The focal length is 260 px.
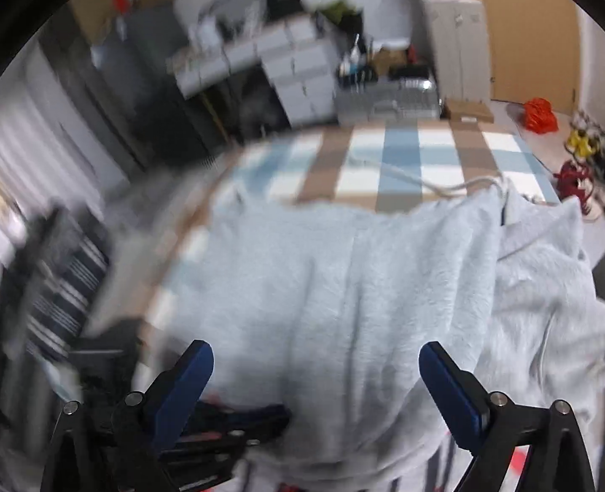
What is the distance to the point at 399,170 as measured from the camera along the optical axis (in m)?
0.348

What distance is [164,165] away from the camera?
1998 mm

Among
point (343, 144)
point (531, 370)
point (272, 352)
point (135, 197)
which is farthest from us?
point (135, 197)

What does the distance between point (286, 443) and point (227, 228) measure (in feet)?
0.972

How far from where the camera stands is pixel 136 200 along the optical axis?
6.560 feet

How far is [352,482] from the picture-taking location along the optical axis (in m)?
0.133

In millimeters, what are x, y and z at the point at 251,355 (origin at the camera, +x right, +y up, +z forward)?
(-50, -103, 230)

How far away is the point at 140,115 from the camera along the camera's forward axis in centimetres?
159.2

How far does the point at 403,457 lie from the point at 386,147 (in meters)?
0.420

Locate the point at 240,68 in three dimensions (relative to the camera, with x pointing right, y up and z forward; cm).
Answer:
(-35.9, 100.1, 118.7)

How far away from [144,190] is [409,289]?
249.0 centimetres

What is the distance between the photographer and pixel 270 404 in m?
0.190

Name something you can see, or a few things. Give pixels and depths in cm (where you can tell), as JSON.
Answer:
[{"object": "cabinet", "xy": [457, 44]}, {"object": "checked table", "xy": [398, 162], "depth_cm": 36.2}, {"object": "white drawstring", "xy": [457, 187], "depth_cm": 28.2}]

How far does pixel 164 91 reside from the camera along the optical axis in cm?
135.8

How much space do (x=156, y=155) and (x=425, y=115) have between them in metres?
2.069

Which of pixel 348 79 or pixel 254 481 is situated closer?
pixel 254 481

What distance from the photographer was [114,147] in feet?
6.397

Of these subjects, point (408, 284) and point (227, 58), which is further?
point (227, 58)
